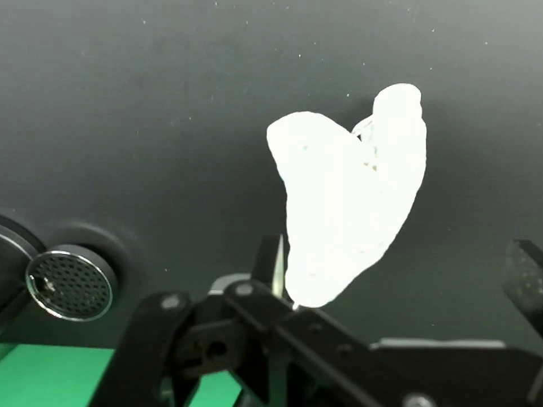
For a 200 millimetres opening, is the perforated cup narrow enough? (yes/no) yes
